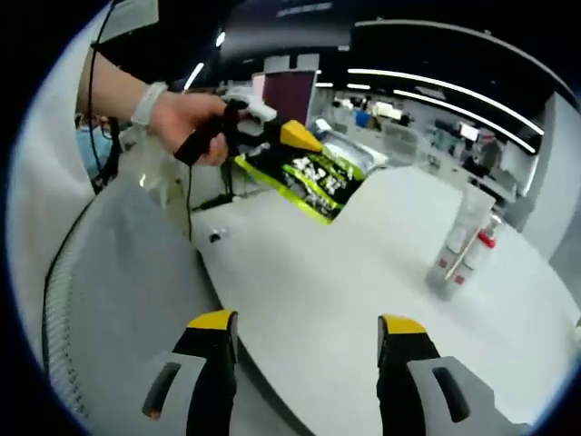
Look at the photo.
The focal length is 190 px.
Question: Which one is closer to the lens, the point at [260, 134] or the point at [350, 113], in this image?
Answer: The point at [260, 134] is closer to the camera.

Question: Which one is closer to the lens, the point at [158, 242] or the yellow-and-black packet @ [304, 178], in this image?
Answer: The yellow-and-black packet @ [304, 178] is closer to the camera.

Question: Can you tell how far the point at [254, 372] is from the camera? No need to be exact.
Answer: I'd say 18 cm.

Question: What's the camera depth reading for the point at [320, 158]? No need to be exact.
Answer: Roughly 20 cm.

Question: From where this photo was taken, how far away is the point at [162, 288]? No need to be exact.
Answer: Depth: 18 cm.

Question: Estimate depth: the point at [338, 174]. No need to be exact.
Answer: Around 19 cm.

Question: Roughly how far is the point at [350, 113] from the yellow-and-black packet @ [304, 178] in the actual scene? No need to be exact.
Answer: It comes to 310 cm.

